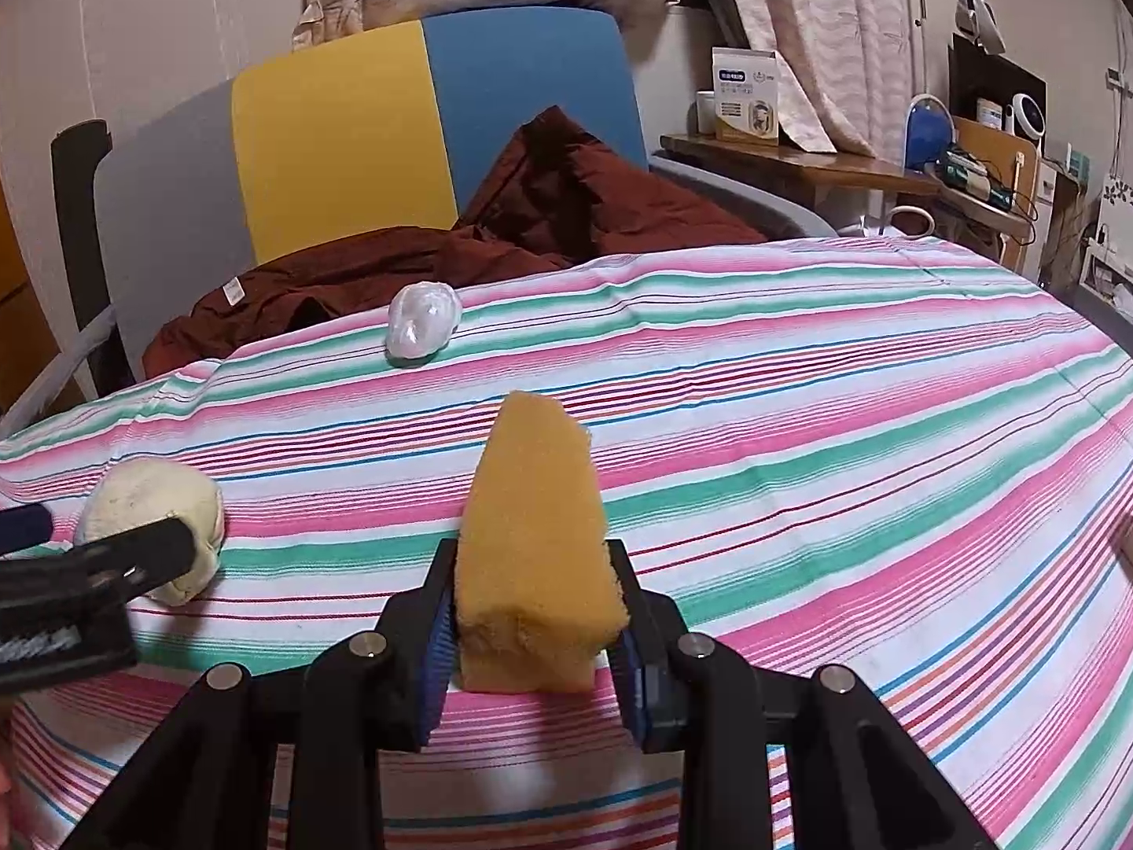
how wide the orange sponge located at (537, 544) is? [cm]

3.1

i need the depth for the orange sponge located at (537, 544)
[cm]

9.6

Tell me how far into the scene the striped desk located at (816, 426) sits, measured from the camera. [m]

0.193

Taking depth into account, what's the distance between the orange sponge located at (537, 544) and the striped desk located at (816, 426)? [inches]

6.4

